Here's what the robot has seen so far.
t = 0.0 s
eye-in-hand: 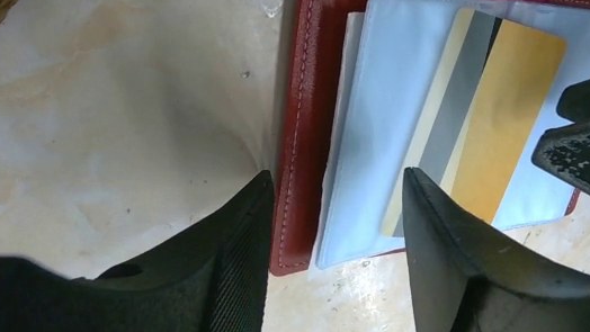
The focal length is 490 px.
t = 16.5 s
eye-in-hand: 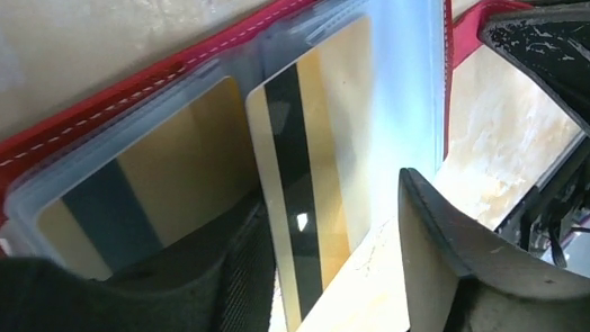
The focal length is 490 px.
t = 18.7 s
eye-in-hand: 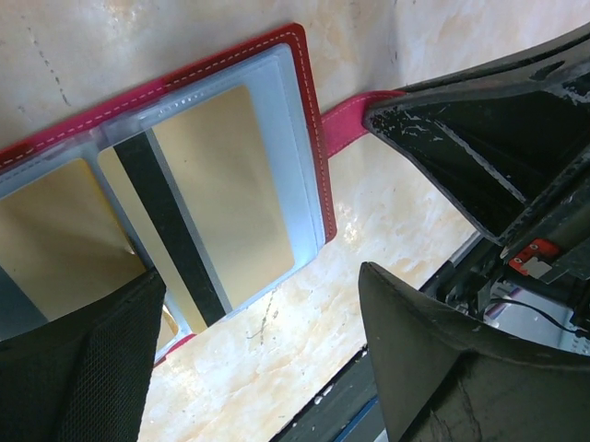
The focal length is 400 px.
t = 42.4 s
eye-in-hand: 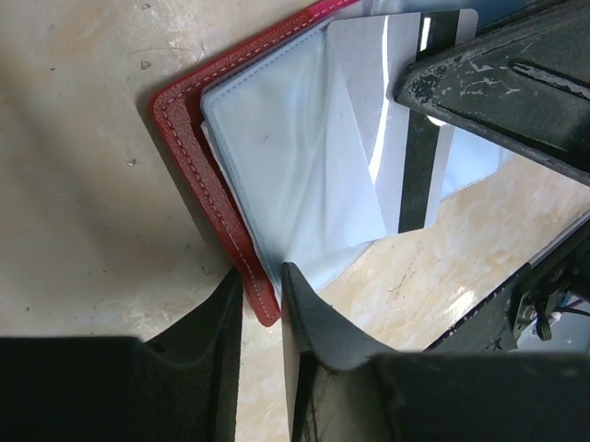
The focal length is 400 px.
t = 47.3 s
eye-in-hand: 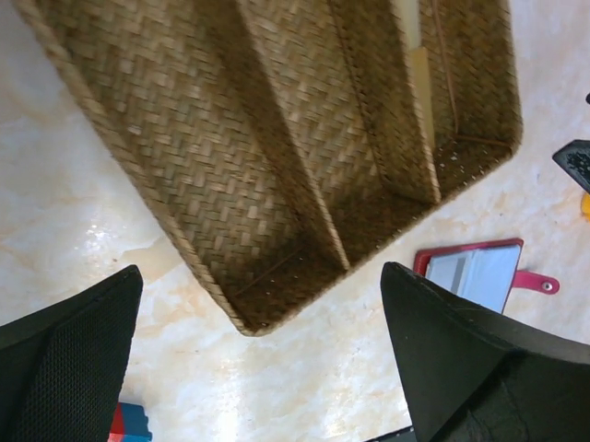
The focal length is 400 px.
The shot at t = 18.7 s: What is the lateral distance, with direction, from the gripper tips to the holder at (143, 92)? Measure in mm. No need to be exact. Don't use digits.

left: thirty-eight millimetres

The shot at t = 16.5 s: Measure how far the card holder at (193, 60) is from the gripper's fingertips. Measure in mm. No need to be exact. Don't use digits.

fifty-nine millimetres

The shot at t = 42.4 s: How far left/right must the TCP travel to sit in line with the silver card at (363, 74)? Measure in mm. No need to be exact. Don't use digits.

right: thirty-four millimetres

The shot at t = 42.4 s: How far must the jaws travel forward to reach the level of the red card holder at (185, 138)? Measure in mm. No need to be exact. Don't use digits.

ten millimetres

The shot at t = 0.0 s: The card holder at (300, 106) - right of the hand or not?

no

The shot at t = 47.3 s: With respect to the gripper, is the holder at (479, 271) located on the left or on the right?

right

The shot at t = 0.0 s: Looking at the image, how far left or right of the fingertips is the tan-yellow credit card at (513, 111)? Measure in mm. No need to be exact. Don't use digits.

right: sixty-five millimetres

